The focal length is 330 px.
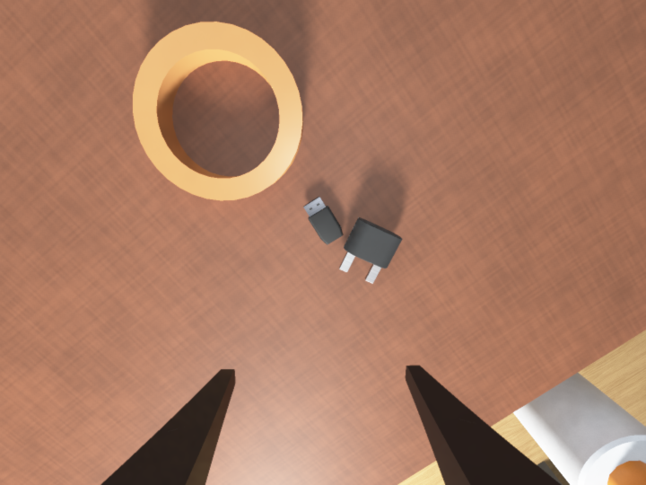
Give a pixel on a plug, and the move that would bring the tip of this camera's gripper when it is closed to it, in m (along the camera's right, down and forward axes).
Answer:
(323, 221), offset (0.001, -0.058, 0.134)

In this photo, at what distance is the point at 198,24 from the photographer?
0.193 m

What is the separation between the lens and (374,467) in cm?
31.0

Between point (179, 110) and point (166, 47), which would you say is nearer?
point (166, 47)

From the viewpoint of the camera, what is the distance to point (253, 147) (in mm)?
234

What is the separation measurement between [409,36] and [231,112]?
13.0 cm

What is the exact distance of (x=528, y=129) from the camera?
238 mm

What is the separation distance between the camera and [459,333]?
27.7 cm

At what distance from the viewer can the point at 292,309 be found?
0.874ft

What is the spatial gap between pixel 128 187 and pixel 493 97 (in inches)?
10.56

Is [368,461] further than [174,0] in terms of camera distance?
Yes

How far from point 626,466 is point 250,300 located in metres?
0.360

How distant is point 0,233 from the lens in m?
0.243

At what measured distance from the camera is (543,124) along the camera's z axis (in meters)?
0.237

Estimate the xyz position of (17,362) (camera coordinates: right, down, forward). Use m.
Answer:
(-0.250, 0.098, 0.269)

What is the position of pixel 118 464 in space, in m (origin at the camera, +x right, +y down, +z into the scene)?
(-0.185, 0.201, 0.298)

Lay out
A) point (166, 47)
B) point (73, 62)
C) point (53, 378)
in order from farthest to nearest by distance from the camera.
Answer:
point (53, 378) → point (73, 62) → point (166, 47)

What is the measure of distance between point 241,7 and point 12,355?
1.050ft
